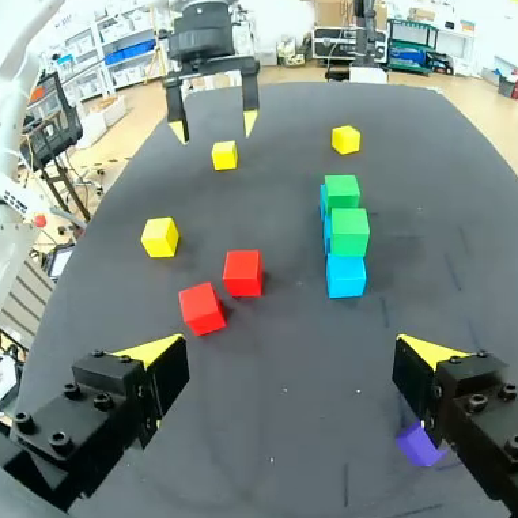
Which horizontal direction does the blue cube at (344, 272) take toward the yellow cube at (161, 235) in this image, right or left?
Answer:
left
Compared to the red cube at (242, 272), is the green cube at (351, 231) more to the left or to the right in this photo?
Answer:
right
Based on the photo, is the red cube at (242, 272) narrow enough to grip with fingers that open to 50 mm? Write 1 for yes and 0 for no.
Answer:
1
